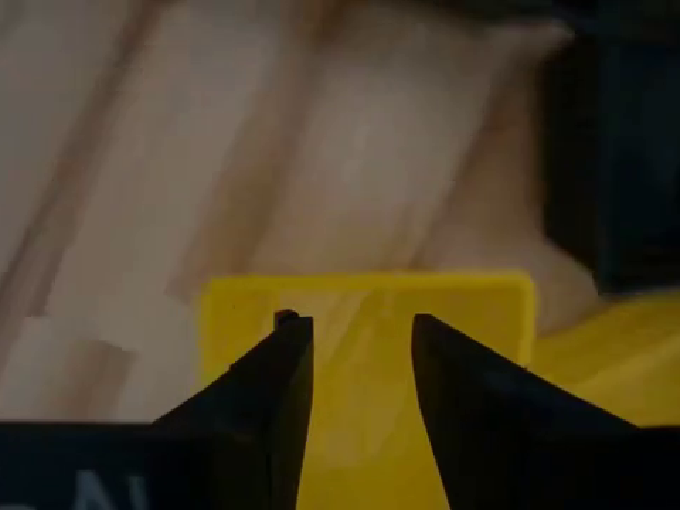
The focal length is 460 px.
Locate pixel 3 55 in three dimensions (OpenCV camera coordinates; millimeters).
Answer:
(-125, -74, 166)

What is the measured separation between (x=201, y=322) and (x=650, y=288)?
0.18 m

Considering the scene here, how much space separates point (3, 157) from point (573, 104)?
0.737 feet

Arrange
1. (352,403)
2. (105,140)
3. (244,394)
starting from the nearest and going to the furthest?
(244,394)
(105,140)
(352,403)

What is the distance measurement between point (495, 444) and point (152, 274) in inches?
6.31

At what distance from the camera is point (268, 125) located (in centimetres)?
18.7

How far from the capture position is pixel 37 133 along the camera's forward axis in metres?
0.17

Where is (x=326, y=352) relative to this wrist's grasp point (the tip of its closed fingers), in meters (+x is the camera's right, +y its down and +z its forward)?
(-0.014, 0.024, 0.098)

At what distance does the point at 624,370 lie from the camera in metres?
0.20

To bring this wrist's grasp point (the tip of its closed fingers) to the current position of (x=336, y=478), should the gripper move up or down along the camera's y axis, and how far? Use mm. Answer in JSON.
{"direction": "down", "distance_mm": 87}

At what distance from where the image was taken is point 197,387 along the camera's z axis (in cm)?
20.3

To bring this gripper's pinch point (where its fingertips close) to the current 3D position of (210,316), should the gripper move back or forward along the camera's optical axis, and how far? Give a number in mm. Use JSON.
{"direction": "forward", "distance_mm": 83}

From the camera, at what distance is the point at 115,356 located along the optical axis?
0.19 meters

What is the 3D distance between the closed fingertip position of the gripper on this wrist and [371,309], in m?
0.10

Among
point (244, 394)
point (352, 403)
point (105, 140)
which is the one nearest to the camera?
point (244, 394)

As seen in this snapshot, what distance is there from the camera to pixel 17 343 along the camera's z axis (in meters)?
0.18

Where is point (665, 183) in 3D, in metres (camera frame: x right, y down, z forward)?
(0.132, -0.029, 0.189)

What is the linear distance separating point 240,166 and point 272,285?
0.169 ft

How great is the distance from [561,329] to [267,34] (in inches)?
7.66

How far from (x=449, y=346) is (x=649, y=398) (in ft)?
0.73

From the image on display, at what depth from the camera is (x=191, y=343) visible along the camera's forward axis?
0.652 feet

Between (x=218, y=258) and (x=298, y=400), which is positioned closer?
(x=298, y=400)

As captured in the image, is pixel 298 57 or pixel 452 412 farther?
pixel 298 57

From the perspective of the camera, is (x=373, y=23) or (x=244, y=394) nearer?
(x=244, y=394)

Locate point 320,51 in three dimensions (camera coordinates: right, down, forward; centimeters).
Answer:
(-0.8, -8.2, 18.6)

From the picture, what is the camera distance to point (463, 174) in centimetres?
20.7

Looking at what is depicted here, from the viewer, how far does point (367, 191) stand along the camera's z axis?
200 millimetres
